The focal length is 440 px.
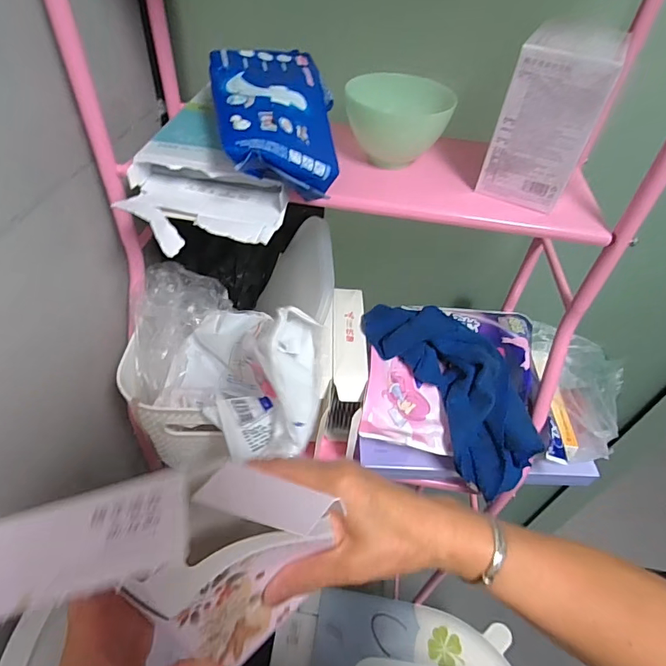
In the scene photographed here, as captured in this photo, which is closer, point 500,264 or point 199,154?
point 199,154

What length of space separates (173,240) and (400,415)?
11.79 inches

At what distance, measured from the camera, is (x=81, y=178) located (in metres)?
0.400

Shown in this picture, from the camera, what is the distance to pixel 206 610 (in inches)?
9.71

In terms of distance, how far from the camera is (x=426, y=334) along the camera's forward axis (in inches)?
19.93

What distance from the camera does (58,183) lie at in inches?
15.02

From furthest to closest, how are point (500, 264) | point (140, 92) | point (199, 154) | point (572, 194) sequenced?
point (500, 264), point (140, 92), point (572, 194), point (199, 154)

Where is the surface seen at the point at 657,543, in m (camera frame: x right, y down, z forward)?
(1.088, 0.707, 1.478)

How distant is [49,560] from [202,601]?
0.341 ft

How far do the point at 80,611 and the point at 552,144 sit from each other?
18.14 inches

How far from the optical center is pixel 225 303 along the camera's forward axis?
51.1cm

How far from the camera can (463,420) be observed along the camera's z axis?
479 mm

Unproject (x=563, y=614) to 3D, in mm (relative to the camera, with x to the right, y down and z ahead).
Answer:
(142, 173, 272)

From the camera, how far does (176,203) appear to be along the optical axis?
35.6 cm

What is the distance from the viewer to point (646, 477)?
152.6 centimetres

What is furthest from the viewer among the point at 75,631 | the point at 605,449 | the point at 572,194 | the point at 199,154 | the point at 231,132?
the point at 605,449

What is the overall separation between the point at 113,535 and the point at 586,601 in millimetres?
273

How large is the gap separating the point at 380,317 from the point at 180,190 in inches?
10.78

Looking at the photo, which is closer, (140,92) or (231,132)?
(231,132)

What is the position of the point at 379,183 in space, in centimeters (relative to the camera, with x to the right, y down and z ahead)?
(5.6, -17.7, 52.2)

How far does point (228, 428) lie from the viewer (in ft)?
1.269

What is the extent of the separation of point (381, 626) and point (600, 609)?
70.1 cm
